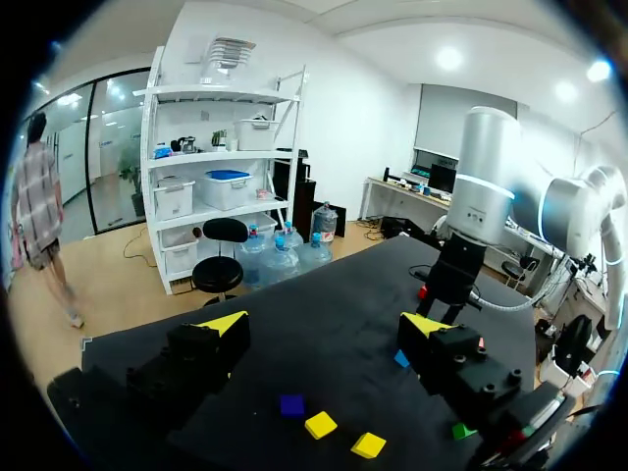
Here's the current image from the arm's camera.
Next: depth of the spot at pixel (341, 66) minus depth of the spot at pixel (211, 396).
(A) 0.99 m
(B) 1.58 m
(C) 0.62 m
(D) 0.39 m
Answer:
(B) 1.58 m
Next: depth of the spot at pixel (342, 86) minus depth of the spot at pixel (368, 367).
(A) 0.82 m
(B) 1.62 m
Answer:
(B) 1.62 m
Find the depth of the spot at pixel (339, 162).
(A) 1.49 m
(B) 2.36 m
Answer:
(B) 2.36 m
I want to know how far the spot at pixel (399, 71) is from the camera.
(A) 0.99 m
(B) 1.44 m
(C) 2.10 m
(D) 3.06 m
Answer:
(C) 2.10 m
